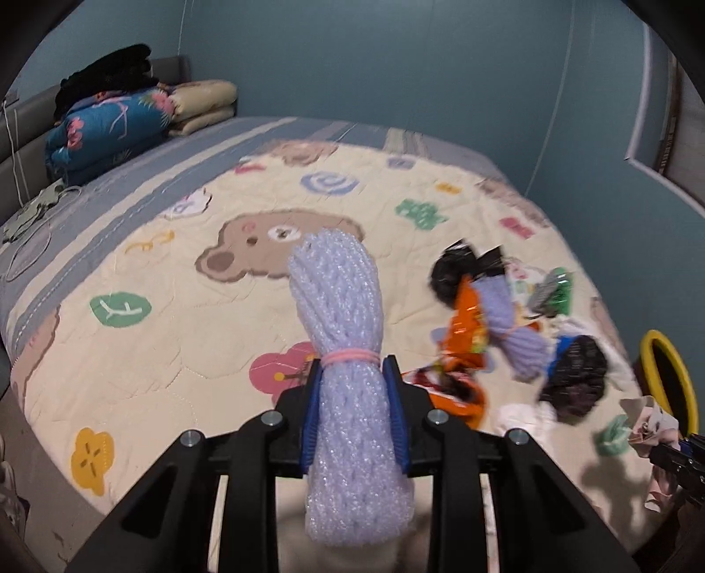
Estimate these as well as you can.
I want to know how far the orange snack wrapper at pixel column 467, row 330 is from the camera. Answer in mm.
The camera is 221 mm from the orange snack wrapper at pixel column 467, row 330.
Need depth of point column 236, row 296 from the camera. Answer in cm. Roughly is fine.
Maybe 28 cm.
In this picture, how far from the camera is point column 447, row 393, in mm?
Its depth is about 188 mm.
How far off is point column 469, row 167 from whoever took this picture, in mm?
Estimated at 960 mm.
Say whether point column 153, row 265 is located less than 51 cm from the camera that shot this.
yes
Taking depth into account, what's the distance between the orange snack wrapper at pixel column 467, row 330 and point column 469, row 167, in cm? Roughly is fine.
Somewhere around 102 cm.
